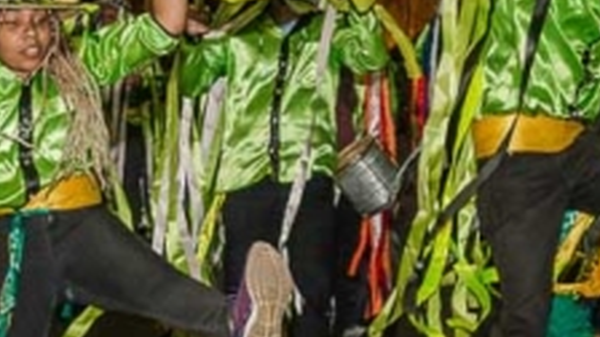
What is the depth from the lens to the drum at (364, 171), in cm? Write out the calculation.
Opposite edges: (367, 135), (367, 217)
True span across the line of sight ≈ 33.2 cm
Apparent span = 217 − 135 = 82 px
Focal length ≈ 1840 px
Distance = focal length × true span / apparent span = 1840 × 33.2 / 82 = 745.0 cm
